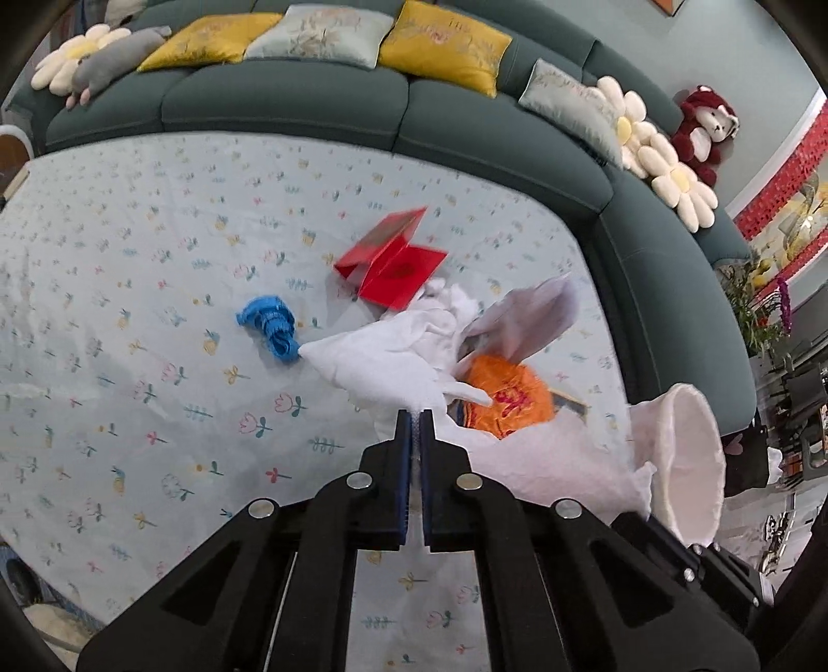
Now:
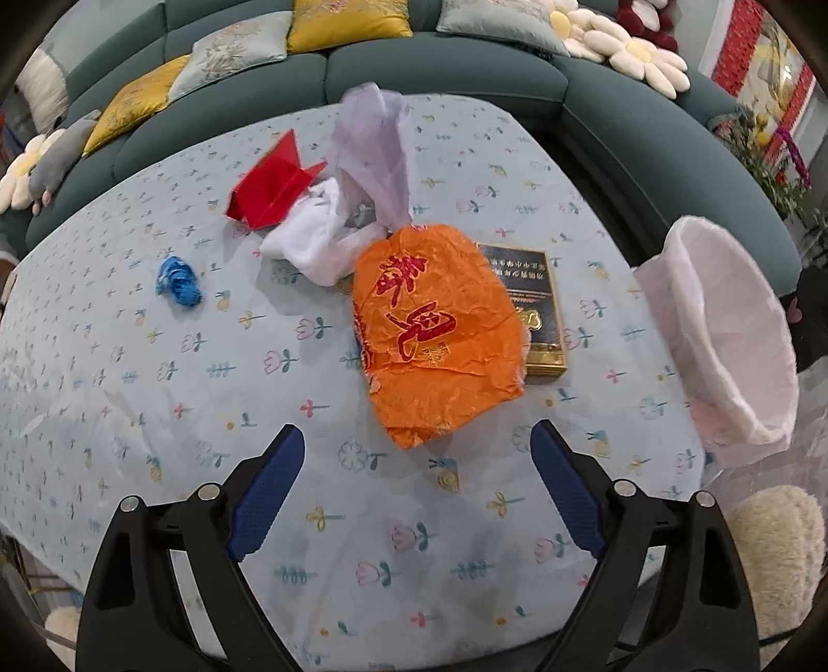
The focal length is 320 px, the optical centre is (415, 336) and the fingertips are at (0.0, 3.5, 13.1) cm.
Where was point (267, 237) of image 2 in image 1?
[385, 322]
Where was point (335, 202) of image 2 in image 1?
[462, 321]
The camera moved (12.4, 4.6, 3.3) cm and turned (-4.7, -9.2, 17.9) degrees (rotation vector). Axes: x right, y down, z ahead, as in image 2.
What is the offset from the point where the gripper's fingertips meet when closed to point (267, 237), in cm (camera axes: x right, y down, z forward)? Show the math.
Same point in image 1: (385, 322)
Lens distortion: too large to triangulate
Depth ≈ 20.0 cm
Right of the camera ≈ -10.4 cm
Down from the camera ≈ -6.9 cm
From the fingertips = (right, down, depth) - fingertips = (-10.4, -6.9, 20.0) - (0.0, 3.5, 13.1) = (-10.4, -10.4, 6.9) cm
Between the fingers? no
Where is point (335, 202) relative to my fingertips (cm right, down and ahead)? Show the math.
Same point in image 1: (462, 321)
Lens distortion: small
With the camera's turn undone = (462, 321) rotated by (4.7, 9.2, -17.9) degrees = (505, 271)
Shift in x = 505 - 335 = 170 px
Pixels from centre = 505 - 415 = 90 px
Depth = (focal length * move right - pixels from centre * move ahead) / shift = (320 * 12.4 - 90 * 3.3) / 170 = (3968 - 297) / 170 = 3671 / 170 = 21.6 cm
Right of the camera ≈ -5.9 cm
Down from the camera ≈ -9.8 cm
From the fingertips = (right, down, depth) - fingertips = (-5.9, -9.8, 21.6) - (0.0, 3.5, 13.1) = (-5.9, -13.3, 8.5) cm
Between the fingers? no
